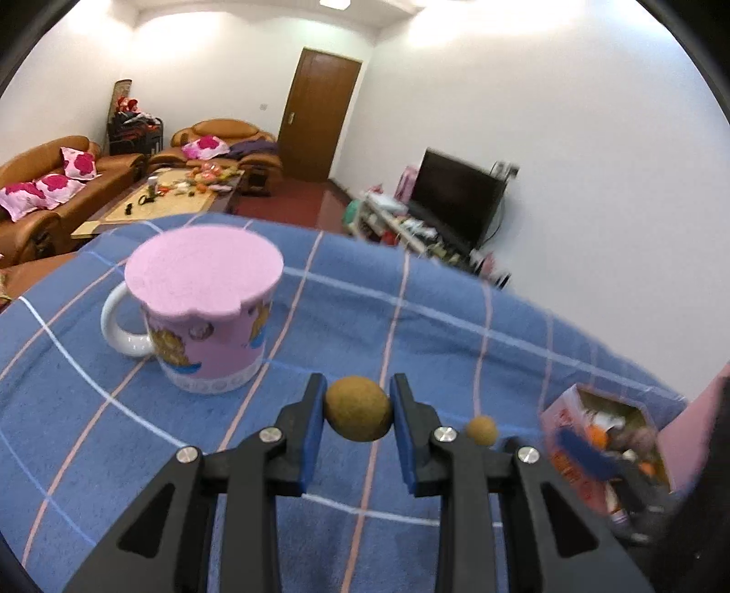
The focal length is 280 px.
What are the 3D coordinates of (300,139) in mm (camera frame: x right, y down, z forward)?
(-804, -2461, 3403)

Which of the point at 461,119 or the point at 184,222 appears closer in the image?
the point at 184,222

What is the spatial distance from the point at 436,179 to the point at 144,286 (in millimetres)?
1888

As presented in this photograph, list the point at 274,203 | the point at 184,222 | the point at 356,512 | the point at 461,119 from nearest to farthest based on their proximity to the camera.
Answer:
the point at 356,512 → the point at 184,222 → the point at 461,119 → the point at 274,203

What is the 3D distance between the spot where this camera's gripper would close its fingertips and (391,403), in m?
0.028

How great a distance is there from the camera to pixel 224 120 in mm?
2619

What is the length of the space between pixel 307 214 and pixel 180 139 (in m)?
1.956

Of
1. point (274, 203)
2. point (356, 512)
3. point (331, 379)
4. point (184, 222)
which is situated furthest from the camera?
point (274, 203)

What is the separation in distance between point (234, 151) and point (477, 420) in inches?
132.12

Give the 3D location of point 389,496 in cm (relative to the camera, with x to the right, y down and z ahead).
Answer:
(2.0, 11.1, 14.2)

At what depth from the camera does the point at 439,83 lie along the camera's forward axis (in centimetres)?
172.8

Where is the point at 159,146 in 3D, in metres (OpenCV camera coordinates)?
(-2.584, -2.155, 2.477)

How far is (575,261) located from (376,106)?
9.640 feet

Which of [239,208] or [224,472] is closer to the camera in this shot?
[224,472]

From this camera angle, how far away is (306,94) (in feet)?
9.733

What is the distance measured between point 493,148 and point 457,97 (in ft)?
2.171

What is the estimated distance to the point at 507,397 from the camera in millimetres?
234

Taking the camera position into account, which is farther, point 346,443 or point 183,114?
point 183,114

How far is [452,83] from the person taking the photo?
159.6 cm

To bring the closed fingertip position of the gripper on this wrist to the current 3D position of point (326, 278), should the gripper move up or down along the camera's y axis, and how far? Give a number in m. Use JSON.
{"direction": "up", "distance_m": 0.065}

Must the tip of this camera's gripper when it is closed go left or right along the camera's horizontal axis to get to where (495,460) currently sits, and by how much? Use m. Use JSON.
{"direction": "right", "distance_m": 0.041}

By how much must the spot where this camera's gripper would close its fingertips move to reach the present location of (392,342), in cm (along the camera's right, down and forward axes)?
(3.1, -0.8, 11.2)

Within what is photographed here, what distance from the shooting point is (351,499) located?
136 mm

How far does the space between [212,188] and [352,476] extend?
172.9cm

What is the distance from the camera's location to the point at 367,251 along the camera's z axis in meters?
0.267

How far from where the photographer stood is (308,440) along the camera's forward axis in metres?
0.078

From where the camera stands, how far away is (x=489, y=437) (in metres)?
0.179
